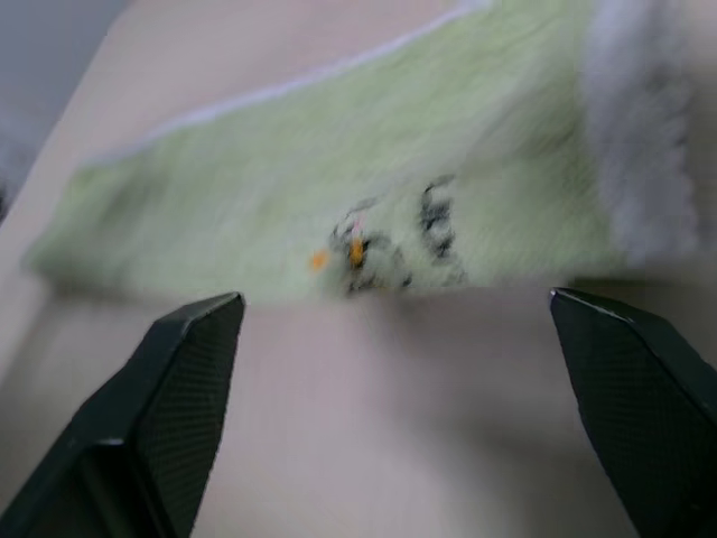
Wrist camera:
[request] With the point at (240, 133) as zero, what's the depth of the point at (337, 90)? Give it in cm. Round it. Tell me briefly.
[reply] Around -4 cm, I think.
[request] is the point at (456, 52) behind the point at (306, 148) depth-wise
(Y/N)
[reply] N
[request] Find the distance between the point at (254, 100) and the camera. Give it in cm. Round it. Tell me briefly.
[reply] 24 cm or so.
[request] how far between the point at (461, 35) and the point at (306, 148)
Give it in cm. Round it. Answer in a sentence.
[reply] It comes to 7 cm.
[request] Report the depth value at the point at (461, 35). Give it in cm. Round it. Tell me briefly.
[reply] Approximately 15 cm.
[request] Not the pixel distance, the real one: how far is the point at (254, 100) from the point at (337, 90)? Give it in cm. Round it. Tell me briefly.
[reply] About 6 cm, straight-line.
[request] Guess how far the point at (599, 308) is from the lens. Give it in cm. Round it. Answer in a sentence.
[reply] Its depth is about 8 cm.
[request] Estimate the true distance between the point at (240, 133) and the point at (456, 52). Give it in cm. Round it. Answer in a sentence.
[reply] The distance is about 12 cm.
